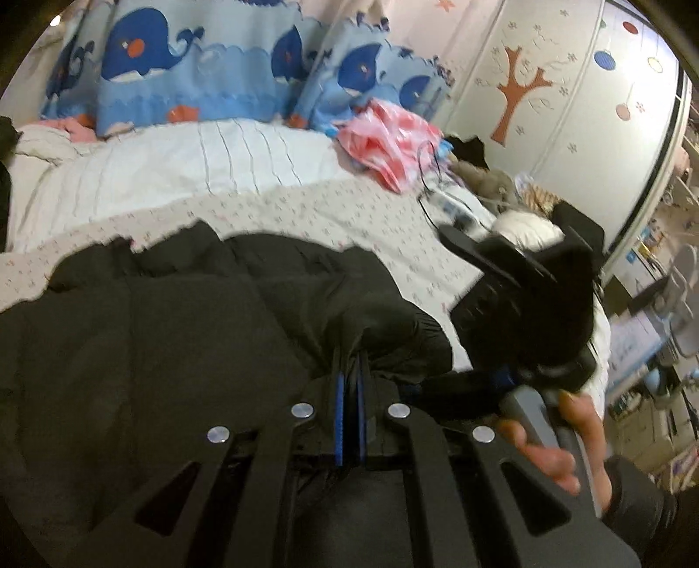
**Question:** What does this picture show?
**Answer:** A black garment is held up in front of a messy bed with clutter on it, while a hand grips a dark handheld device on the right.

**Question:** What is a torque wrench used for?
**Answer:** Tightening bolts to a set torque.

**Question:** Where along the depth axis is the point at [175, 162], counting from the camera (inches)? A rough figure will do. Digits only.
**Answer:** 16

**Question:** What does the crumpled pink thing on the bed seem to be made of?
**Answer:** It looks like thin plastic, like a bag.

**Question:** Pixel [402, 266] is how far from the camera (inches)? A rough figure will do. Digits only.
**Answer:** 17

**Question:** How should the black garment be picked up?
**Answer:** Pinch a fold of the fabric and lift gently.

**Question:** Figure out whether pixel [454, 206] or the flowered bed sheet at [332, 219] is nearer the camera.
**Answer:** flowered bed sheet at [332, 219]

